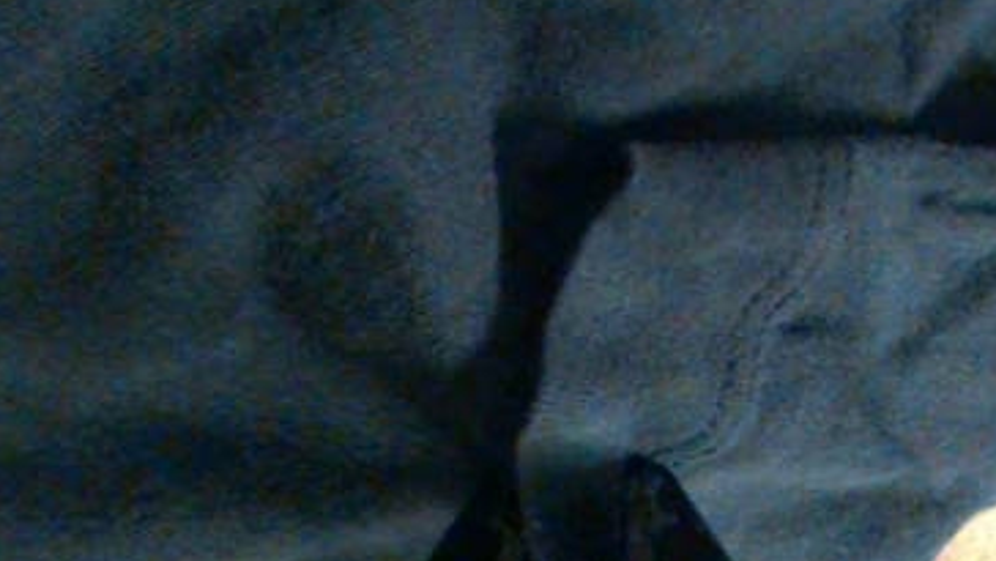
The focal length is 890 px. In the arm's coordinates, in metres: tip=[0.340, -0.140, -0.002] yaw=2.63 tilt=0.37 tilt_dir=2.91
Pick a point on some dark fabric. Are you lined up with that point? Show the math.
Dark fabric: pixel (417, 102)
Where the gripper would land: (545, 448)
Gap right in the image: about -0.013 m
Gap up in the image: about 0.043 m
Image right, in the arm's axes = (cos(yaw), sin(yaw)) = (cos(2.63), sin(2.63)) = (-0.872, 0.490)
Image up, in the arm's axes = (-sin(yaw), cos(yaw)) = (-0.490, -0.872)
Move = gap right * image right + gap up * image up = -0.013 * (-0.872, 0.490) + 0.043 * (-0.490, -0.872) = (-0.010, -0.044) m
Target = tip + move = (0.340, -0.140) + (-0.010, -0.044) = (0.330, -0.184) m
Length of the move = sqrt((-0.010)^2 + (-0.044)^2) = 0.045 m
Lined up (within 0.02 m)? 0.045 >= 0.02, so no
